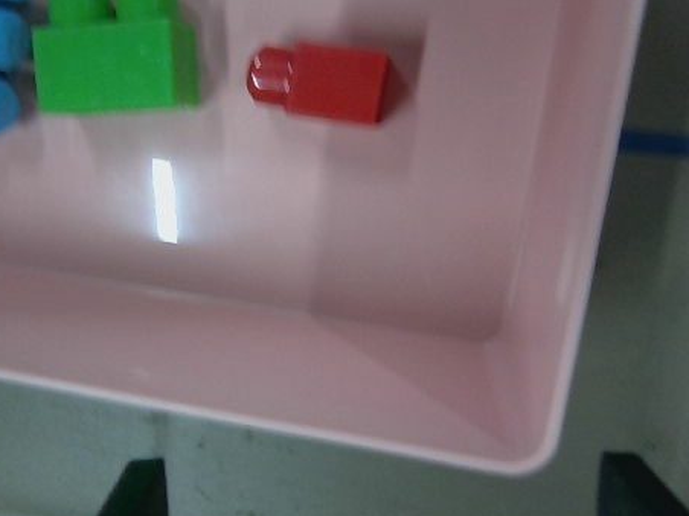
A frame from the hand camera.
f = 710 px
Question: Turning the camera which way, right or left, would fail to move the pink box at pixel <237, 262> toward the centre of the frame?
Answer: Right.

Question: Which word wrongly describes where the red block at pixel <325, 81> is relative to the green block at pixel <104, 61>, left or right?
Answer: Left.

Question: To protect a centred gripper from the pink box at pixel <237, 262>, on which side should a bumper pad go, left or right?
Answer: Left.

